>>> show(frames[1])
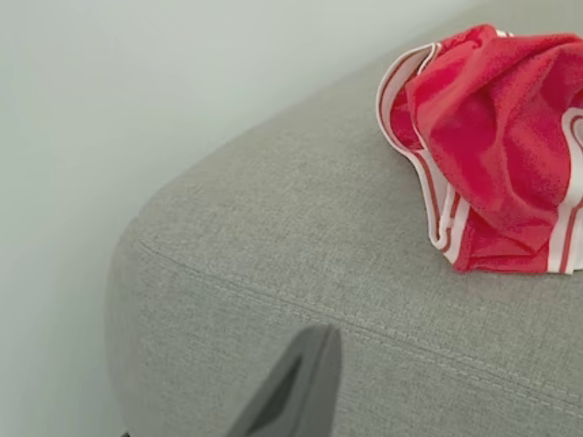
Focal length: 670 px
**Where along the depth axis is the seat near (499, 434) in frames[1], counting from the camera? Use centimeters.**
roughly 32.8 cm

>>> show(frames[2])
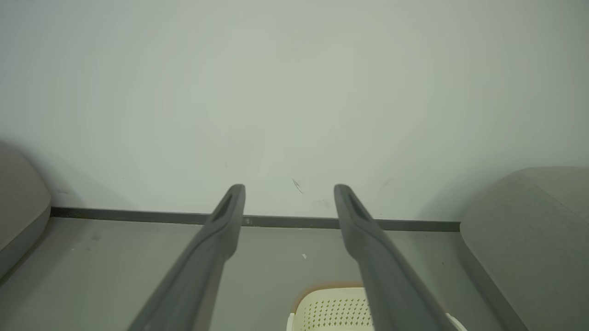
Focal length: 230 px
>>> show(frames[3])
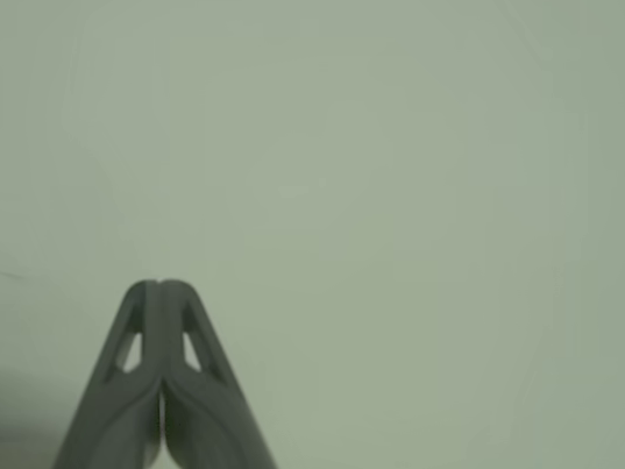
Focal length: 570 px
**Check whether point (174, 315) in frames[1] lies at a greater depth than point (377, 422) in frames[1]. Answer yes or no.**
yes

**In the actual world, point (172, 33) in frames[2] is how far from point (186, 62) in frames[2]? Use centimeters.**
roughly 6.1 cm

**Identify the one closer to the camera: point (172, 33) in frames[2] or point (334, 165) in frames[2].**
point (172, 33) in frames[2]

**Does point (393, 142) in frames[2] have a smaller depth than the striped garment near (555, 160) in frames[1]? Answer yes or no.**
no

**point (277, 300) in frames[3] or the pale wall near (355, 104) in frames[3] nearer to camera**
the pale wall near (355, 104) in frames[3]

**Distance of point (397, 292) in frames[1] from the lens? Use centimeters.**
roughly 38.2 cm

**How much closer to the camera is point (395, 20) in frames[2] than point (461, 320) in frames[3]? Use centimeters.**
29.7 cm

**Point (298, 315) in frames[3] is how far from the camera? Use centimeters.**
roughly 72.2 cm

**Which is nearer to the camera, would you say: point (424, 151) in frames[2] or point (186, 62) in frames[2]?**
point (186, 62) in frames[2]

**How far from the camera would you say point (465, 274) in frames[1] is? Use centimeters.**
roughly 37.3 cm

